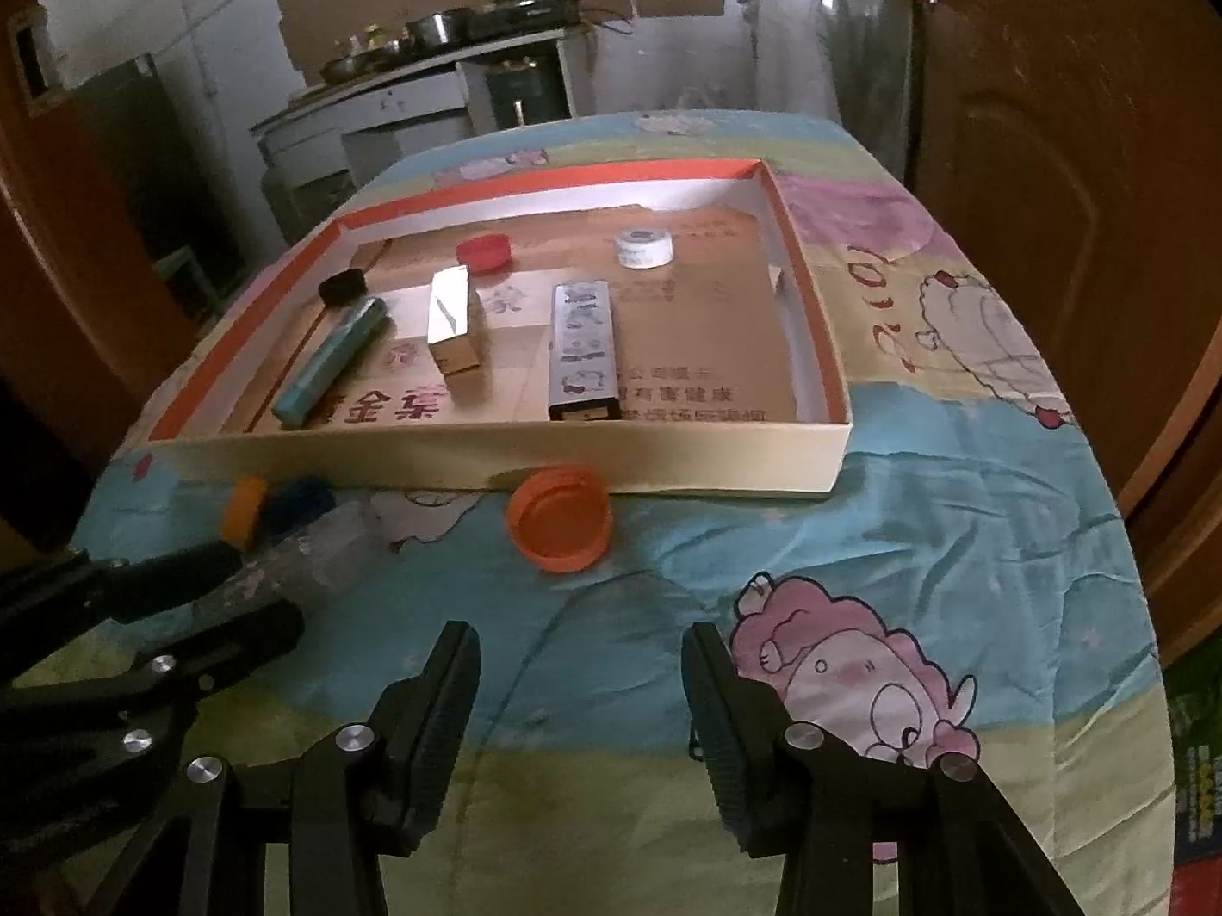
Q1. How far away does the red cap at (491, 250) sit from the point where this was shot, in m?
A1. approx. 0.259m

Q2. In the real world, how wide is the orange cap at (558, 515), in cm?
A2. approx. 3.0cm

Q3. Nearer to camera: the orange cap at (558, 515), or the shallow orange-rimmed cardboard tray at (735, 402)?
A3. the orange cap

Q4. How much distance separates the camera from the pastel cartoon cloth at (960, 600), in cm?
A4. approx. 12.5cm

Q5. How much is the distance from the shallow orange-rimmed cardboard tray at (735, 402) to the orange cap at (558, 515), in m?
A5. approx. 0.078m

